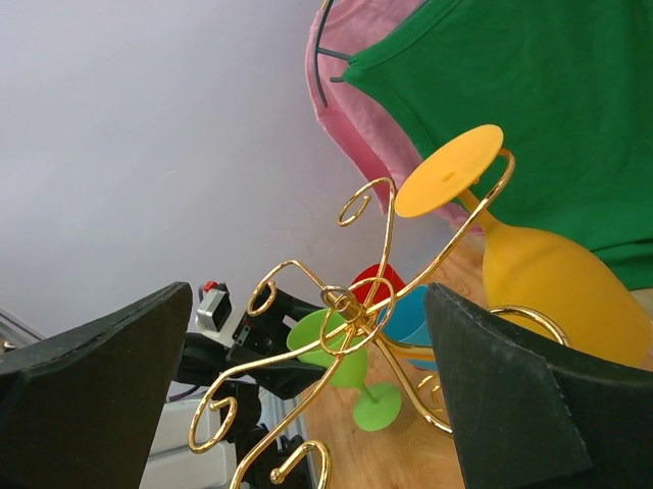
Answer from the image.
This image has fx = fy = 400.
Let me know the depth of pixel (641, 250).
0.461 metres
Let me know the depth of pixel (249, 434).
0.556 metres
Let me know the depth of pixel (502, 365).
0.088 metres
